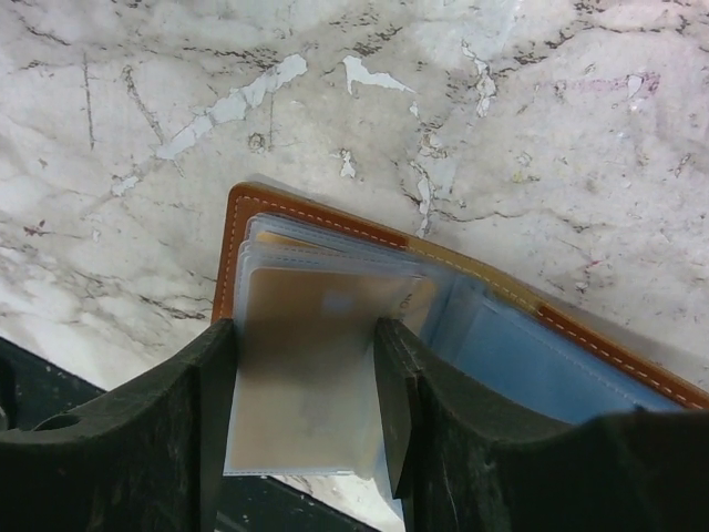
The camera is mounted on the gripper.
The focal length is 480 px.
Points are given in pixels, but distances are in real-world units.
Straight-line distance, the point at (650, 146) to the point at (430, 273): 6.3 centimetres.
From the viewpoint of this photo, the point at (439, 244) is 14.6 centimetres away.
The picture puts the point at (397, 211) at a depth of 14.5 centimetres.
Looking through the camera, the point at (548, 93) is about 12.1 centimetres away.
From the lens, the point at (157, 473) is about 7.4 centimetres away.
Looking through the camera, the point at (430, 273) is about 14.1 centimetres away.
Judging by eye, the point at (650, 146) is 11.9 centimetres from the camera.
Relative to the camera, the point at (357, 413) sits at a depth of 16.1 centimetres.
